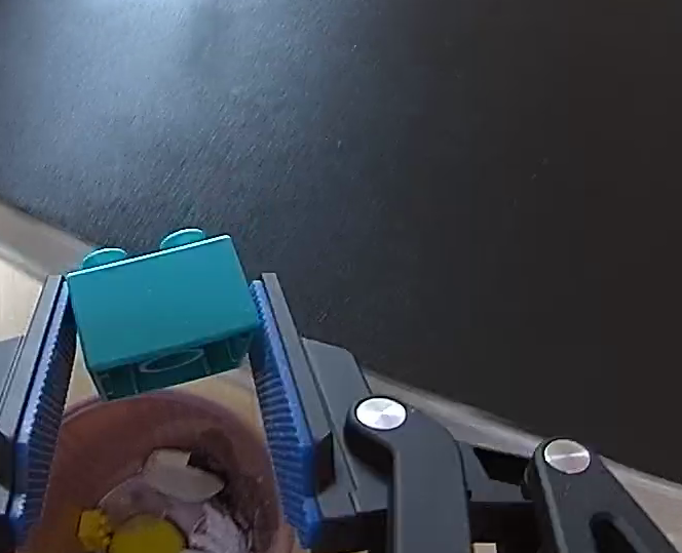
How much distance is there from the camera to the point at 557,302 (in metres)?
0.26

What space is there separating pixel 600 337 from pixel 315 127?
0.16 meters

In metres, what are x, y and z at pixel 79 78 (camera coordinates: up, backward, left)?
(0.097, -0.283, 0.128)

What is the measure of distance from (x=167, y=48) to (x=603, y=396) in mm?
264

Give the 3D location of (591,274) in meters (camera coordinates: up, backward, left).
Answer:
(-0.004, -0.263, -0.111)

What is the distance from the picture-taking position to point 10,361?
0.09m

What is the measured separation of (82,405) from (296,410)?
1.316 ft

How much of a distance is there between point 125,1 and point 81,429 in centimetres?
32.6

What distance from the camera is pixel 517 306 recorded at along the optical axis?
0.827 ft

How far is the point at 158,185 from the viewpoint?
0.26 m

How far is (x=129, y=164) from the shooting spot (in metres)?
0.26

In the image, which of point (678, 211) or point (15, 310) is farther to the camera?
point (15, 310)

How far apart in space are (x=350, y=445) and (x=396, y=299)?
0.16m

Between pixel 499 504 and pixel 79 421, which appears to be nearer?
pixel 499 504

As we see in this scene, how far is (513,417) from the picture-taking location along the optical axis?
0.752 ft

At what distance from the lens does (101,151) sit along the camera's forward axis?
26.2 cm

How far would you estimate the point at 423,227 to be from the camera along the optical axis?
0.27 meters

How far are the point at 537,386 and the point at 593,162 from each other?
0.396ft

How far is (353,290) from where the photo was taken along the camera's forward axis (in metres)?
0.25

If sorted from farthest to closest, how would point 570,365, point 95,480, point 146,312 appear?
point 95,480
point 570,365
point 146,312

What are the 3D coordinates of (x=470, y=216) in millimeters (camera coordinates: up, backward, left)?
(23, -270, -57)

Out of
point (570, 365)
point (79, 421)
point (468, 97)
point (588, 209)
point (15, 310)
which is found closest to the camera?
point (570, 365)

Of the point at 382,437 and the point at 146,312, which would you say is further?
the point at 146,312
